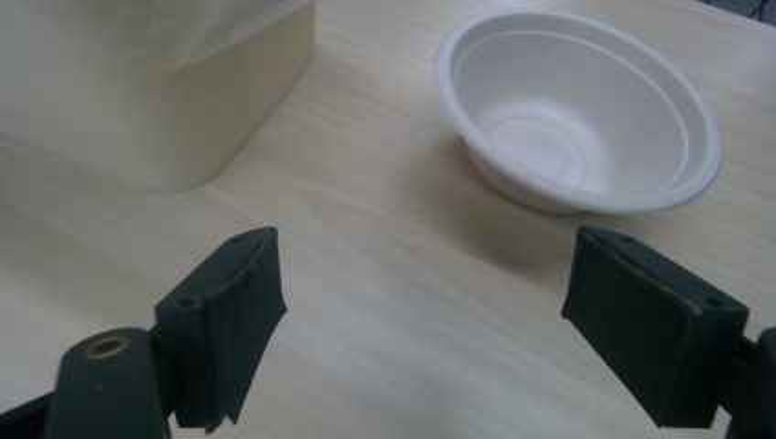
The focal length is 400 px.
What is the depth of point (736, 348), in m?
0.065
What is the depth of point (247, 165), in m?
0.193
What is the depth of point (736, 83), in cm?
28.5
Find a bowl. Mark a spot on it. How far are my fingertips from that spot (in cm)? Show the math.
Where the fingertips would meet: at (418, 242), depth ≈ 11.2 cm
Bowl: at (586, 110), depth ≈ 23.6 cm
Forward = object depth − fingertip depth = 23.6 − 11.2 = 12.4 cm
Right of the fingertips ≈ 11.0 cm
Down from the fingertips ≈ -7.1 cm
Distance = √(forward² + right² + down²) = √(12.4² + 11.0² + (-7.1)²) = 18.0 cm
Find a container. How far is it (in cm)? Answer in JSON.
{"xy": [145, 83], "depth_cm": 13.0}
